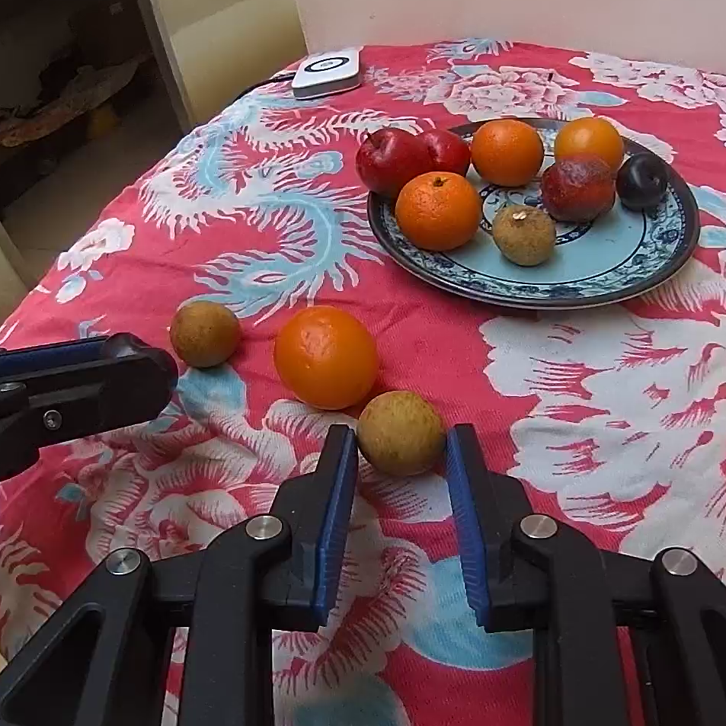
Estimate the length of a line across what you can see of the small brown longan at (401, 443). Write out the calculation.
Real size ≈ 2.3 cm
Edge pixels: (401, 391), (401, 477)
Apparent size = 477 - 391 = 86 px
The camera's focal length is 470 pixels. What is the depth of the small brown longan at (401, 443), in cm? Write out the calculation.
Depth = focal length · real size / apparent size = 470 · 2.3 / 86 = 12.6 cm
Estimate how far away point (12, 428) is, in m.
0.07
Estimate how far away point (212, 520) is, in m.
0.12
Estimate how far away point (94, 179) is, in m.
1.80
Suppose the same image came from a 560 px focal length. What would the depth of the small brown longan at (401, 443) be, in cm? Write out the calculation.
Depth = focal length · real size / apparent size = 560 · 2.3 / 86 = 15.0 cm
